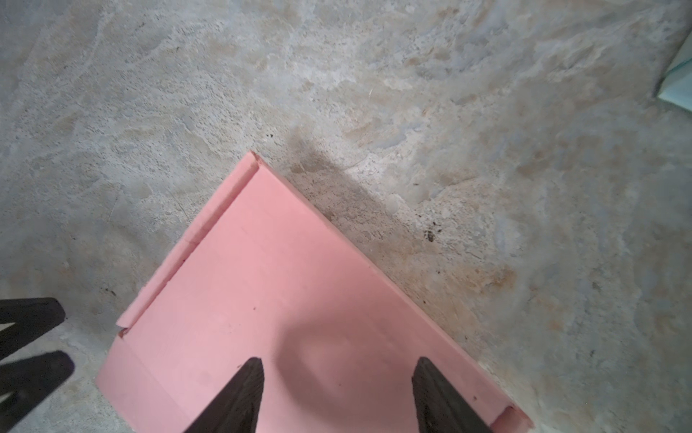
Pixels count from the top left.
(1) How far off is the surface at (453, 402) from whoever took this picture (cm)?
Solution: 6.9
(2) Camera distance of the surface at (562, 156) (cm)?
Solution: 13.6
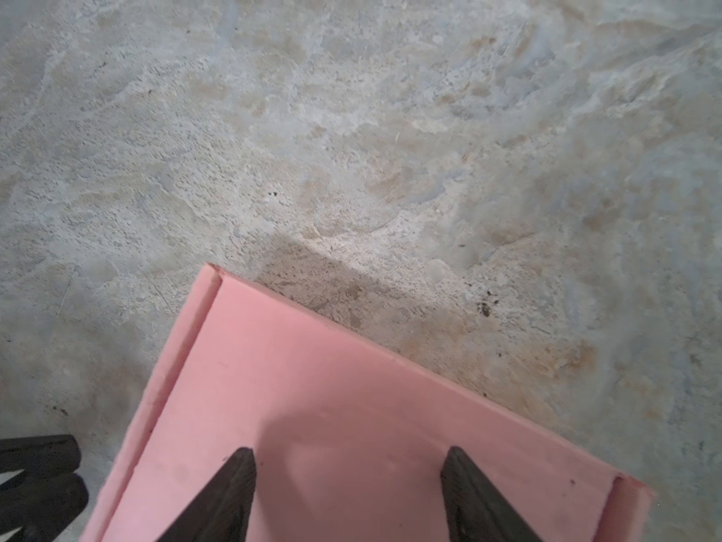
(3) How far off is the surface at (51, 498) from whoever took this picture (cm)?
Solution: 9.2
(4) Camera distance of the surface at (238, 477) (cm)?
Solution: 7.5
